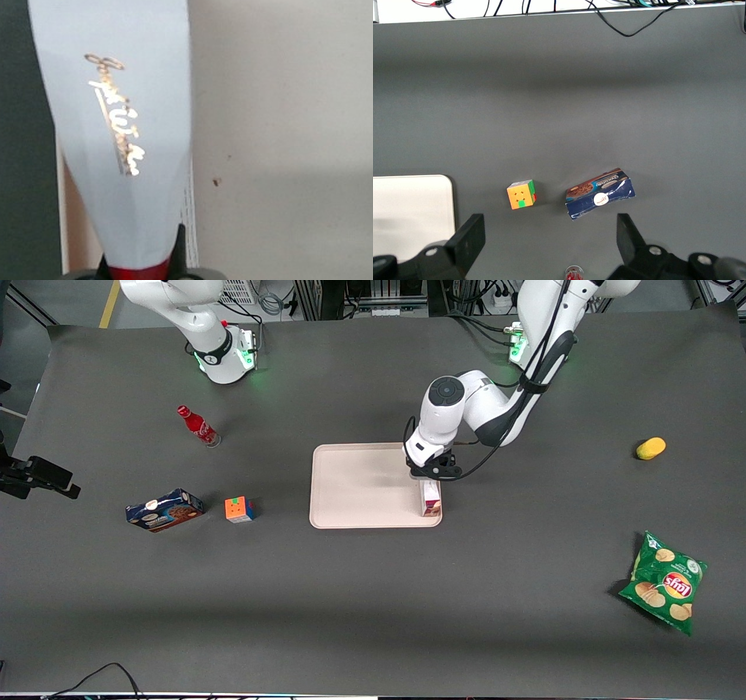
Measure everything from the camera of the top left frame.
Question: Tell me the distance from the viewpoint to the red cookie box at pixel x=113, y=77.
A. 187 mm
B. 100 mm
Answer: B

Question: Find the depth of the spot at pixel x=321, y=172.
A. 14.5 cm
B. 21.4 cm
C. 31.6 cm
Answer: B

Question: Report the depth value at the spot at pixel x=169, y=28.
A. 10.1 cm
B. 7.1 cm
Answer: A

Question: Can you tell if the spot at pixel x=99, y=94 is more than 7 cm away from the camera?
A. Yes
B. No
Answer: A

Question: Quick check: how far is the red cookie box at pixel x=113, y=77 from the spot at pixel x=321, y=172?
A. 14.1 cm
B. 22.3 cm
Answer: A

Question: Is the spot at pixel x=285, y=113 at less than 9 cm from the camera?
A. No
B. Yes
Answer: A

